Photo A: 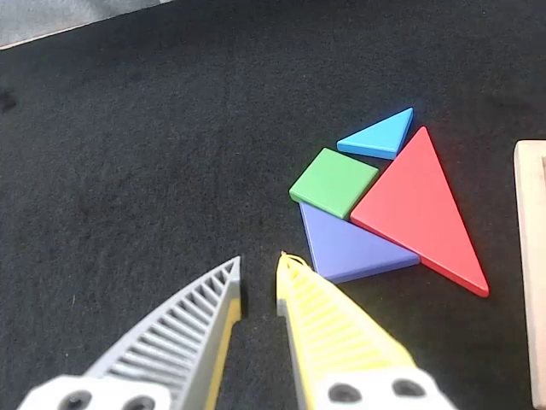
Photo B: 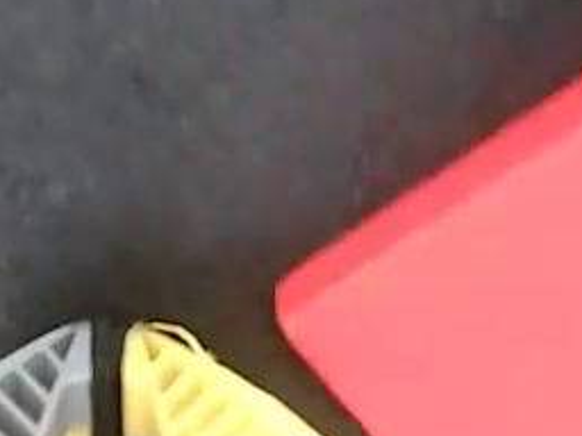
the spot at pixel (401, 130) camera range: 14.3cm
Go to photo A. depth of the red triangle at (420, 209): 18.8cm
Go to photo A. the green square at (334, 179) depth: 20.7cm
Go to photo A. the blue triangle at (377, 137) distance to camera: 21.9cm
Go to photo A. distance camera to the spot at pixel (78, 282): 23.1cm
